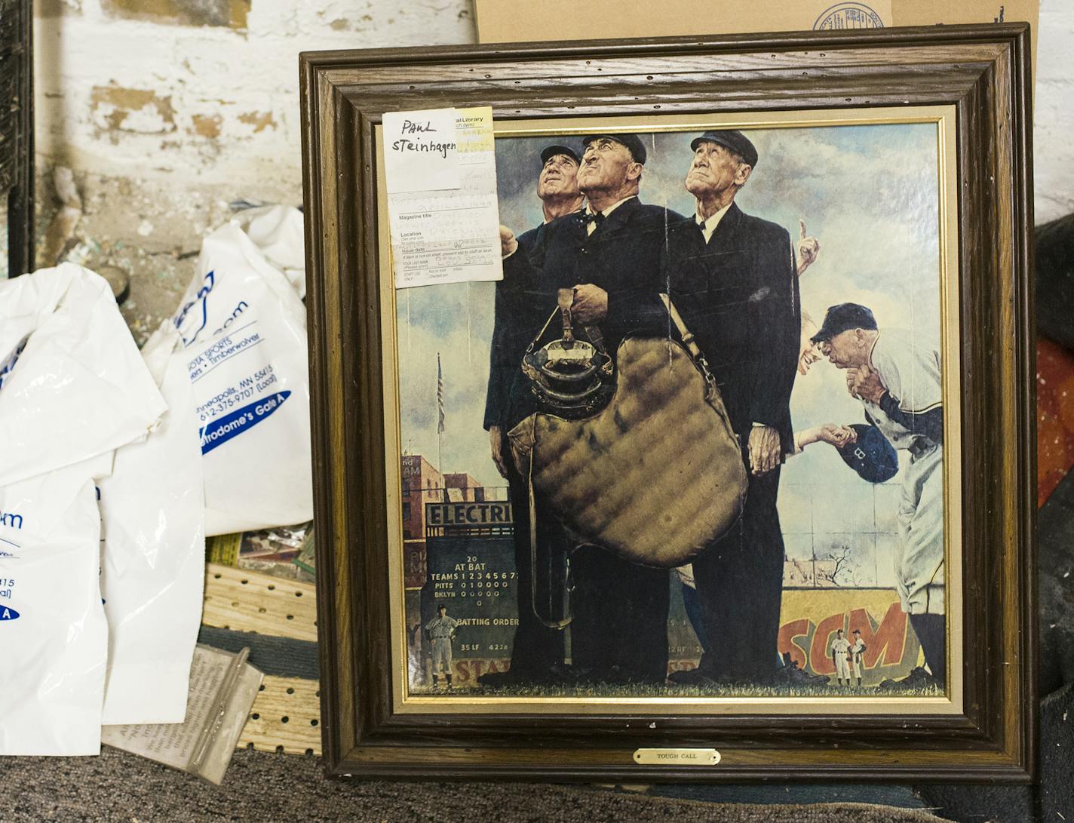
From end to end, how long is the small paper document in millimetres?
145
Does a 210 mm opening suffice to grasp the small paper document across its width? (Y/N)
Y
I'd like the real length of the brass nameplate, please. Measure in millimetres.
72
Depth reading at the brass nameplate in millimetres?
884
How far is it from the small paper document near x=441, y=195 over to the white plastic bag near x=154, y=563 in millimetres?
452
